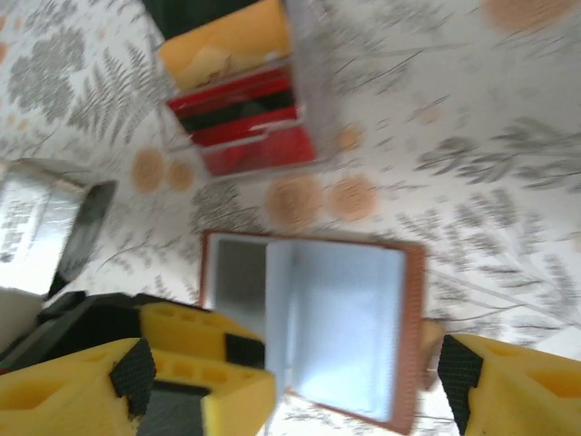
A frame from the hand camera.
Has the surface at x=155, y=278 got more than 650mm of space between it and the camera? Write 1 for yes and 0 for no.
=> 0
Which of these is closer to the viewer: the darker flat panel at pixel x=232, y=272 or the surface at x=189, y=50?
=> It looks like the surface at x=189, y=50 is nearer.
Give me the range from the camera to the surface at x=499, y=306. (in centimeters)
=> The depth is 18.0cm.
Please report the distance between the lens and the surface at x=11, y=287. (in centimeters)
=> I'd estimate 11.2cm.
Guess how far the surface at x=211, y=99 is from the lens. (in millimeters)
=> The camera is 213mm from the surface at x=211, y=99.
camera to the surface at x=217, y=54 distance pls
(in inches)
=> Around 8.4in.
